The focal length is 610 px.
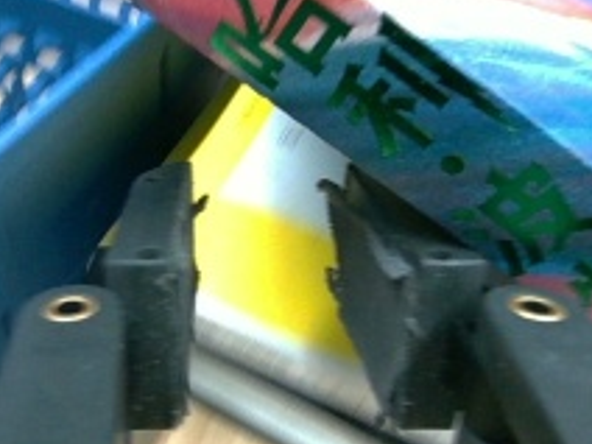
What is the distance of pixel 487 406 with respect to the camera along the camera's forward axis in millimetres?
75

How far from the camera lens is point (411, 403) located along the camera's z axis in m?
0.085

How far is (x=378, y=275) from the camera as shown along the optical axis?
0.290 ft

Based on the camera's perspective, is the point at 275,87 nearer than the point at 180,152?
Yes

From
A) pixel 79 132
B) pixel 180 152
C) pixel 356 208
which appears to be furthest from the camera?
pixel 180 152

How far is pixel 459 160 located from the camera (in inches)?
3.20

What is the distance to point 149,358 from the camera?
3.22 inches

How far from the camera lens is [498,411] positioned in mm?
72

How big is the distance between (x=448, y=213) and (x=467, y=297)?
1.2 centimetres

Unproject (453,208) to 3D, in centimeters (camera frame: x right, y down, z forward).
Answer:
(2.1, -0.2, 8.6)

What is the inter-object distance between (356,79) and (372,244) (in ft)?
0.080

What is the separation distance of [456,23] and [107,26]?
13.7 cm

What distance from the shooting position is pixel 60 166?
152 millimetres

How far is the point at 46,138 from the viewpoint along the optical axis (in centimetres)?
14.0

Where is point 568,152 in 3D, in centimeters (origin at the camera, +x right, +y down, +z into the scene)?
(3.2, -0.8, 7.5)

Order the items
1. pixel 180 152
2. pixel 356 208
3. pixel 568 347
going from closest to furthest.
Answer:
pixel 568 347 → pixel 356 208 → pixel 180 152

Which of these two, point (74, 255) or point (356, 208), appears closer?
point (356, 208)

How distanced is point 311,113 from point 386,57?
1.4 cm

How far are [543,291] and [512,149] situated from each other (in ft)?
0.062

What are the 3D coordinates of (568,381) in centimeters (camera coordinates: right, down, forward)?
(2.8, 1.6, 6.6)

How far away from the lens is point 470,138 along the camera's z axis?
3.11 inches

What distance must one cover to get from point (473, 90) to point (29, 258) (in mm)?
124

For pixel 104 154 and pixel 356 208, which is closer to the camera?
pixel 356 208
